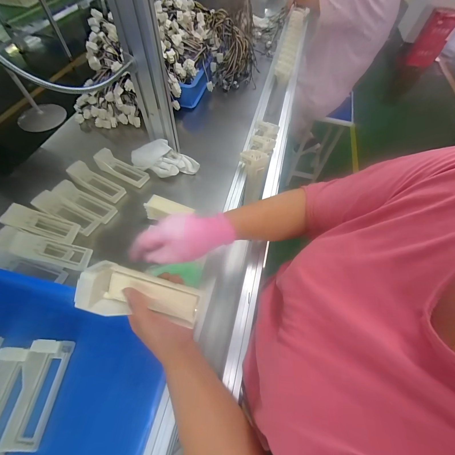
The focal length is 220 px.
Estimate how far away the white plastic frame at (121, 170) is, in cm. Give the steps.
Edge pixels: (95, 154), (145, 184)
True span ≈ 17.8 cm
Span in the image = √((145 − 95)² + (184 − 154)²) = 58 px
Distance from the camera = focal length × true span ÷ span in the image = 220 × 17.8 ÷ 58 = 67.5 cm
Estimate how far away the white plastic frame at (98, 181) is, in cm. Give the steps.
Edge pixels: (69, 166), (121, 199)
True span ≈ 17.7 cm
Span in the image = √((121 − 69)² + (199 − 166)²) = 62 px
Distance from the camera = focal length × true span ÷ span in the image = 220 × 17.7 ÷ 62 = 62.8 cm
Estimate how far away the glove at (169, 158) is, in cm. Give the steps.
Edge pixels: (137, 148), (196, 173)
True span ≈ 19.6 cm
Span in the image = √((196 − 137)² + (173 − 148)²) = 64 px
Distance from the camera = focal length × true span ÷ span in the image = 220 × 19.6 ÷ 64 = 67.4 cm
